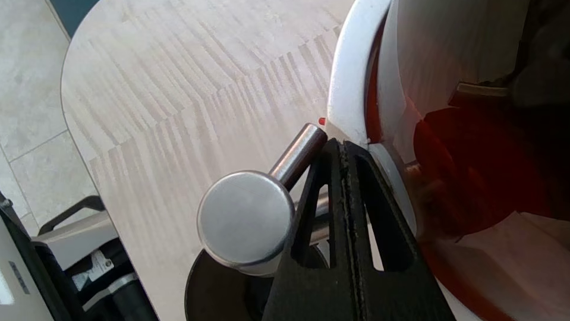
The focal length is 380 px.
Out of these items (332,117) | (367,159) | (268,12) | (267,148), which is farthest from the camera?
(268,12)

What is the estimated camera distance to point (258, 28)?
438 millimetres

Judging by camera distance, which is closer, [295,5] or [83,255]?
[295,5]

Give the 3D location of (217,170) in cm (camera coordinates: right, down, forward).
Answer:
(-6.7, 1.1, 38.9)

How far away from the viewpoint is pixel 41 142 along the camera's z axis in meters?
1.27

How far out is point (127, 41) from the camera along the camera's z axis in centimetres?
44.1

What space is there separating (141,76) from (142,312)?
658 mm

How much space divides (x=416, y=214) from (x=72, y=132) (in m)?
0.40

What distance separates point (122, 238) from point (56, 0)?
0.73 metres

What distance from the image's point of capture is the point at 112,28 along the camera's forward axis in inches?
17.59

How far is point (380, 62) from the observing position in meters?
0.14

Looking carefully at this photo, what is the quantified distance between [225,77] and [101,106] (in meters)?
0.14

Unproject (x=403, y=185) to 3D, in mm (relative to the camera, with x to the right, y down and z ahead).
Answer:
(38, 8, 121)

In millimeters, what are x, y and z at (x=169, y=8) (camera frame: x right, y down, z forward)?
(-132, -175, 452)

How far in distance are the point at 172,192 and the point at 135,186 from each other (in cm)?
3.9

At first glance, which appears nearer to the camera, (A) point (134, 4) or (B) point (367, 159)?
(B) point (367, 159)

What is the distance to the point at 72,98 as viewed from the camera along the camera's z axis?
0.42 metres

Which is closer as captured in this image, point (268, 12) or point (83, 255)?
point (268, 12)

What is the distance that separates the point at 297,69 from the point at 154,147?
0.17 meters

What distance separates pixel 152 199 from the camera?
385 millimetres

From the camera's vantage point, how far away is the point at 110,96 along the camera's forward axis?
1.382 ft

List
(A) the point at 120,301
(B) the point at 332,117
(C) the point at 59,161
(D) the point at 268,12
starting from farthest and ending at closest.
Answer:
1. (C) the point at 59,161
2. (A) the point at 120,301
3. (D) the point at 268,12
4. (B) the point at 332,117

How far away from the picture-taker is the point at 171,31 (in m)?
0.44
